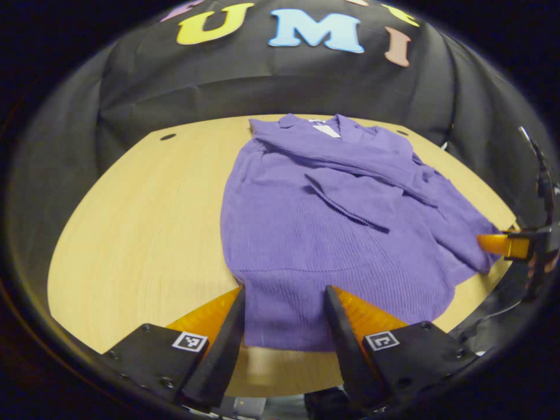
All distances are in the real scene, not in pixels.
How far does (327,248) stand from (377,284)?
0.207ft

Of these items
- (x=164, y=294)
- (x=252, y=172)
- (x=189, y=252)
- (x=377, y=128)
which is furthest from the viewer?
(x=377, y=128)

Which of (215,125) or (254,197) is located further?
(215,125)

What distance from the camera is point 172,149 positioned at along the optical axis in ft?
1.35

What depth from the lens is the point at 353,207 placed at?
21.4cm

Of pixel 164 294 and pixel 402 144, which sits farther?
pixel 402 144

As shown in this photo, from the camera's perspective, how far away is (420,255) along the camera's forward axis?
0.524 ft

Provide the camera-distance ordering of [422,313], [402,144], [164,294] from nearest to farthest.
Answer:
[422,313] < [164,294] < [402,144]

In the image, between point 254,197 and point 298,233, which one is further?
point 254,197

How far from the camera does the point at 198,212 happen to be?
22.9 centimetres

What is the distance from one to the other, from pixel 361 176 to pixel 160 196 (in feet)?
1.04

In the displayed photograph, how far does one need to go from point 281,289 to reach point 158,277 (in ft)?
0.42

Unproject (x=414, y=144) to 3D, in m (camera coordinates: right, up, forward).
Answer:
(0.451, 0.253, 0.473)

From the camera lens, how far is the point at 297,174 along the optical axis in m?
0.28

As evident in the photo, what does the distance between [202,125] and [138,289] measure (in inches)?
25.25

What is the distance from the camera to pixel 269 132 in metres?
0.38

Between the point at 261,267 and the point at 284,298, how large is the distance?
38 millimetres

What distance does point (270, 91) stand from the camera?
23.33 inches

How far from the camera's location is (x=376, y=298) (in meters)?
0.13

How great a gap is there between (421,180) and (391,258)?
19.3 centimetres

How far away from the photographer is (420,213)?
0.683 feet

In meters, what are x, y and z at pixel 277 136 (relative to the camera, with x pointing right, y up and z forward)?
(-0.005, 0.169, 0.352)

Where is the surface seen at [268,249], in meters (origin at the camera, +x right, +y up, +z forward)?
(-0.012, -0.043, 0.176)
